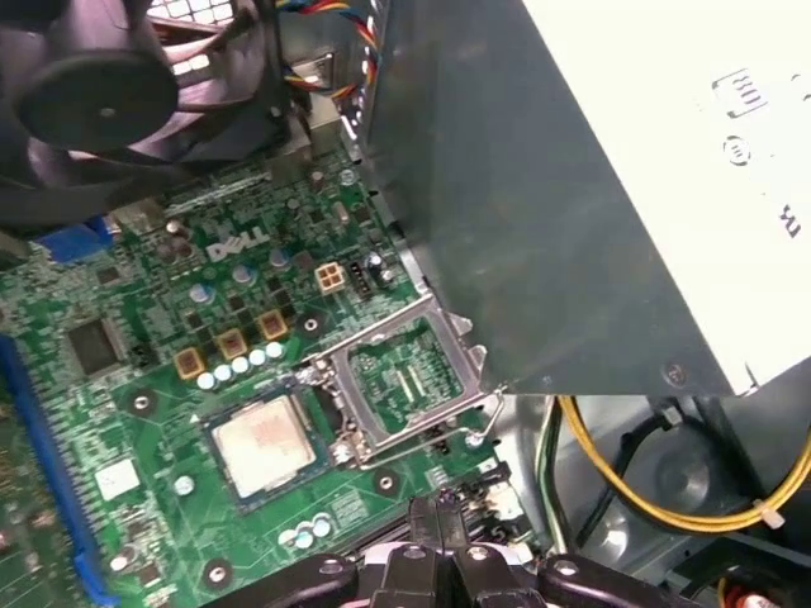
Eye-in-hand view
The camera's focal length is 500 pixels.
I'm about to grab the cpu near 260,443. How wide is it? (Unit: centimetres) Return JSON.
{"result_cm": 3.3}

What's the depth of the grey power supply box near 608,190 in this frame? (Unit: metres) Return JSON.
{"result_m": 0.098}

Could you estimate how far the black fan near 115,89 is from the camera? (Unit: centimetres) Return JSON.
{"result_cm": 12.0}

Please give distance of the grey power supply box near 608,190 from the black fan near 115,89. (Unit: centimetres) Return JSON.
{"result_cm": 11.6}

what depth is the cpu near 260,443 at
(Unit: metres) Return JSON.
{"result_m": 0.204}

